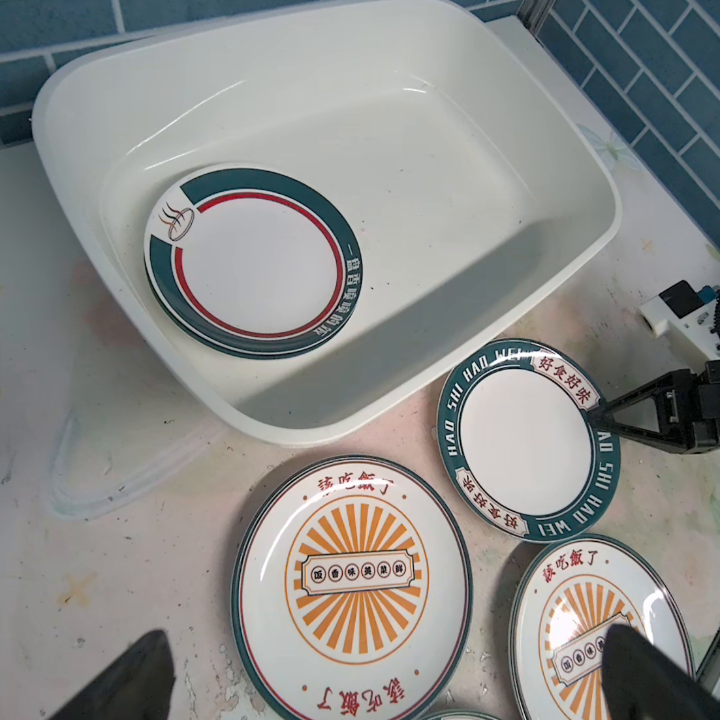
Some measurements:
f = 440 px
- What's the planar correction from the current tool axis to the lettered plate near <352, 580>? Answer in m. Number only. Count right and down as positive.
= [-0.028, 0.189]
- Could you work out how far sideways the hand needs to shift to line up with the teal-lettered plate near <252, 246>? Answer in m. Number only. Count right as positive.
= -0.118
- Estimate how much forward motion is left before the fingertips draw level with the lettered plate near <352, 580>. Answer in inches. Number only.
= 6.7
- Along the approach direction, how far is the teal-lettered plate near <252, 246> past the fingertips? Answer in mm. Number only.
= 324
